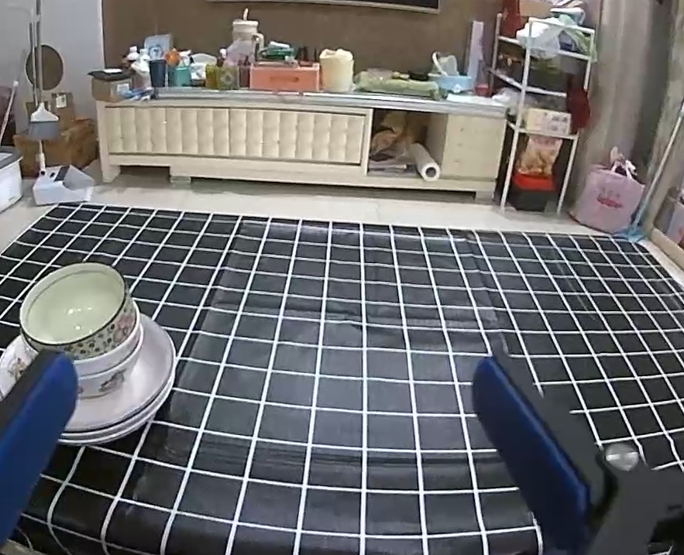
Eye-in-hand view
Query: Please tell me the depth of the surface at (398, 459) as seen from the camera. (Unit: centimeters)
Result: Its depth is about 41.3 cm.
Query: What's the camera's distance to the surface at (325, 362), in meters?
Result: Roughly 0.515 m from the viewpoint.
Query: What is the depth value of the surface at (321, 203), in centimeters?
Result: Close to 186.7 cm.
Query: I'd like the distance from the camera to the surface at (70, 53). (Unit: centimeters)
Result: About 183.9 cm.
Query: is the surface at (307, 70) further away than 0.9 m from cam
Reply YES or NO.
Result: YES
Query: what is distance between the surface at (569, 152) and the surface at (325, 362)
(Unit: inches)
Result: I get 71.7 in.
